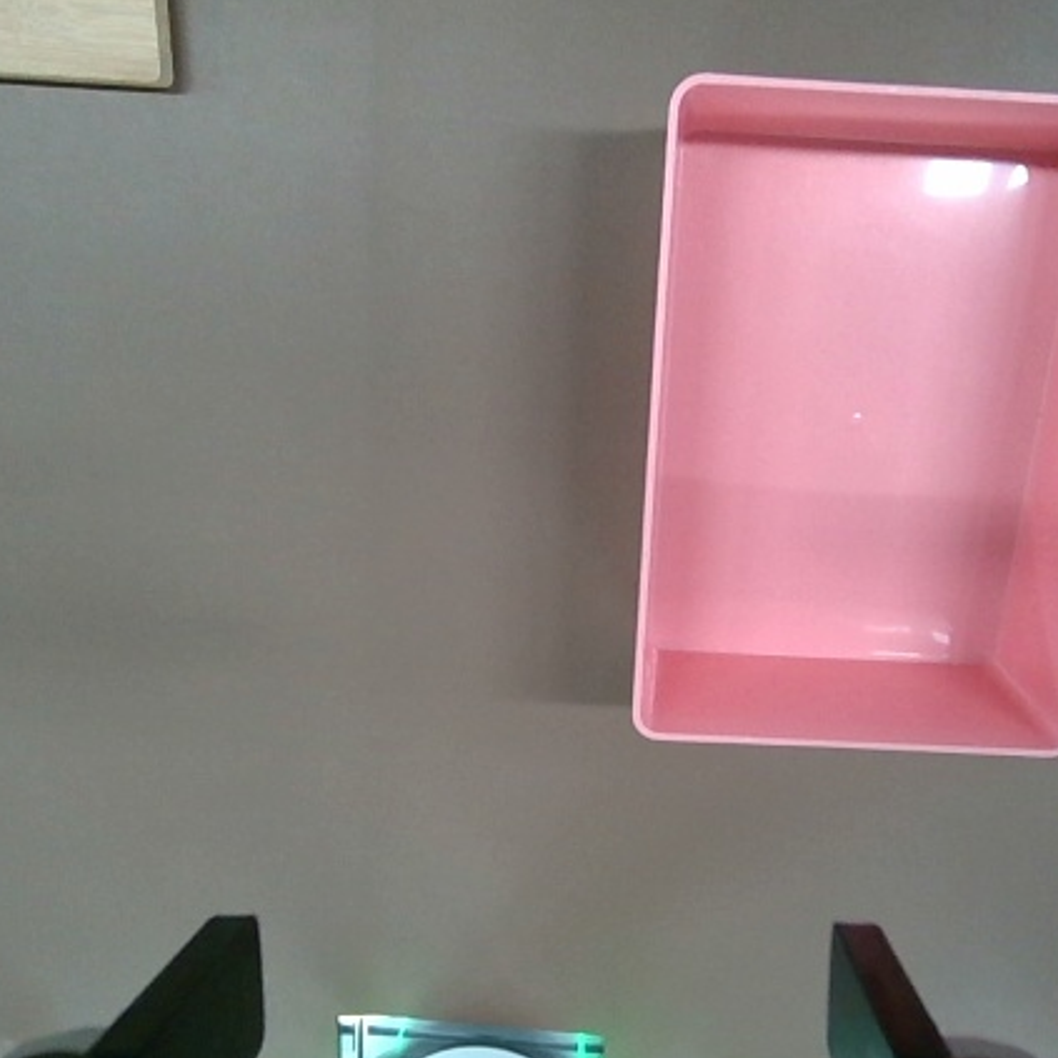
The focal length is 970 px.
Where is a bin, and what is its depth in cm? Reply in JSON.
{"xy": [916, 411], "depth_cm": 55.4}
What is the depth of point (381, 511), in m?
0.579
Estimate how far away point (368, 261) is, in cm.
53.3
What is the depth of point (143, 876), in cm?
66.7
